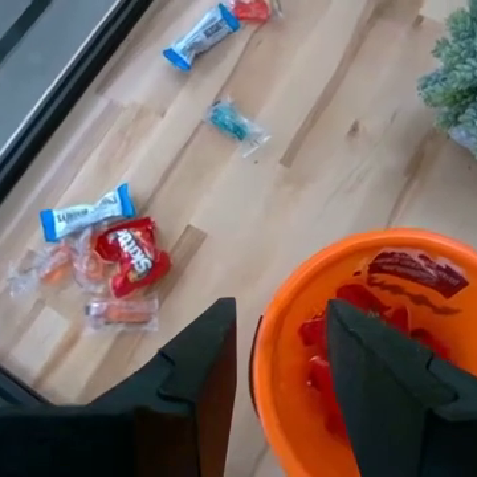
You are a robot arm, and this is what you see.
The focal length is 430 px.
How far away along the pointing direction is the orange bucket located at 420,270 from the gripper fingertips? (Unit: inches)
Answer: About 6.3 in.
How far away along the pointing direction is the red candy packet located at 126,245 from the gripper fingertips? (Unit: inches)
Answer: About 10.3 in.
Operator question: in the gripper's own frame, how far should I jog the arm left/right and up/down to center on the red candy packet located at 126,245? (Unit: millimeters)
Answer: Go 115 mm left and 77 mm down.
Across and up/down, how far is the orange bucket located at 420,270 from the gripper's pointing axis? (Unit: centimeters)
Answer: Go 10.5 cm right and 5.8 cm down.
